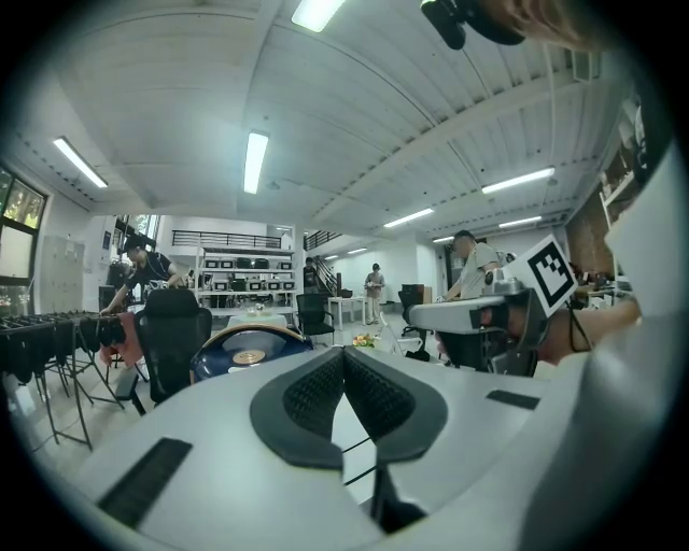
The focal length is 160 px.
Of the pair the point at (243, 293) and the point at (275, 217), the one farther out is the point at (275, 217).
The range from the camera to the point at (363, 197) is 3.1 metres.
From the lens, the point at (360, 157) is about 2.0 metres away.
Looking through the camera, the point at (219, 206) is about 2.8 metres away.
